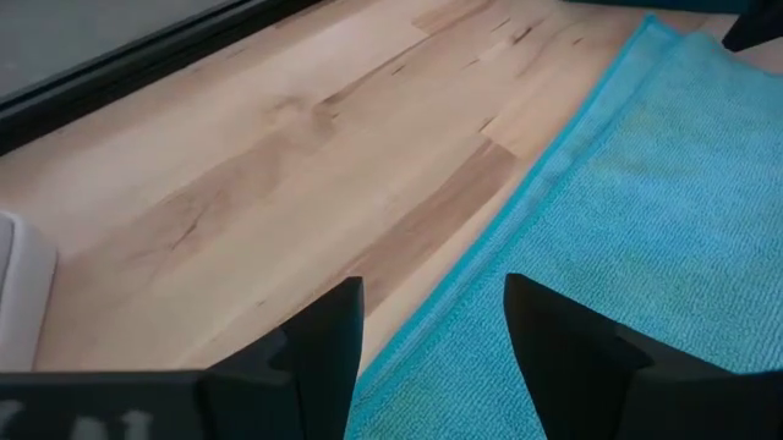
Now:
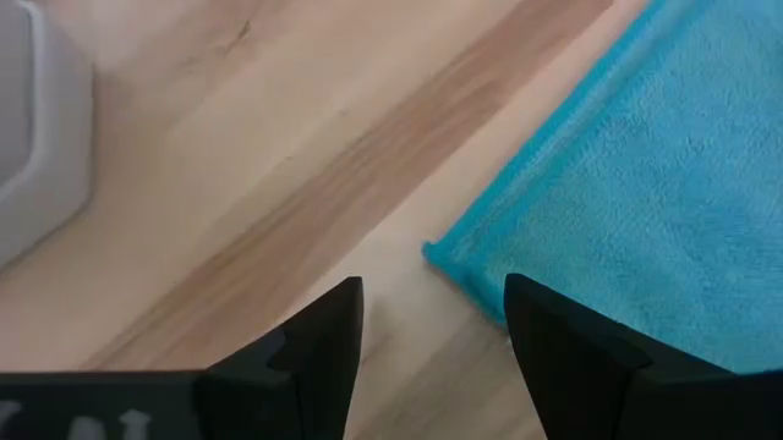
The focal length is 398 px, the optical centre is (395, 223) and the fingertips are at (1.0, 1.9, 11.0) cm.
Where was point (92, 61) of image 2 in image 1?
[57, 251]
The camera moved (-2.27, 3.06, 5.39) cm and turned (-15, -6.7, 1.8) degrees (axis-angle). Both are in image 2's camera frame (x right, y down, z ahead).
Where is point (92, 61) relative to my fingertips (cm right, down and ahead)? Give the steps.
Same point in image 1: (57, 251)
Lens distortion: small
Corrected for the turn = (57, 251) rotated by (15, 6.7, -1.8) degrees = (126, 157)
Shift in y = 157 - 61 = 96 px
Pixels from centre = 157 - 223 = -66 px
Depth = (focal length * move down - pixels from centre * move ahead) / shift = (398 * 3.06 - (-66) * 5.39) / 96 = (1217.88 - (-355.74)) / 96 = 1573.62 / 96 = 16.4 cm
Right of the camera: about -12.7 cm
Down from the camera: about -6.8 cm
From the fingertips = (right, down, depth) - fingertips = (-12.7, -6.8, 16.4) - (1.0, 1.9, 11.0) = (-13.7, -8.7, 5.4) cm
Between the fingers? no
